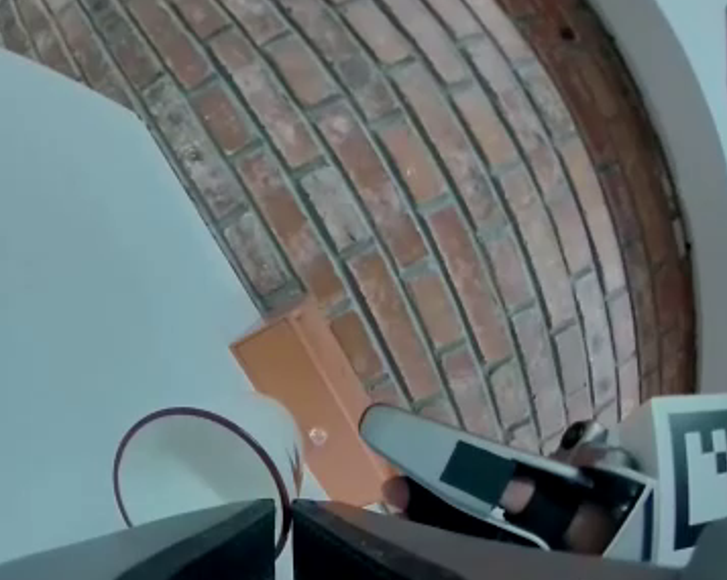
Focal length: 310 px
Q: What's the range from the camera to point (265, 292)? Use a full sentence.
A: From the viewpoint of this photo, point (265, 292) is 0.388 m away.
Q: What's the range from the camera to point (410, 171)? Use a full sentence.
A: From the viewpoint of this photo, point (410, 171) is 0.391 m away.
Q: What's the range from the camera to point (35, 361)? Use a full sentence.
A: From the viewpoint of this photo, point (35, 361) is 0.080 m away.
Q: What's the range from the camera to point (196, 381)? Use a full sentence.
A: From the viewpoint of this photo, point (196, 381) is 0.188 m away.
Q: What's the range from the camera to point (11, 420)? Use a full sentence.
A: From the viewpoint of this photo, point (11, 420) is 0.058 m away.
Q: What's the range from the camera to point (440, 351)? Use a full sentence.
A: From the viewpoint of this photo, point (440, 351) is 0.424 m away.
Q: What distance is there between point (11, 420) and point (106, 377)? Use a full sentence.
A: The distance of point (11, 420) from point (106, 377) is about 0.057 m.
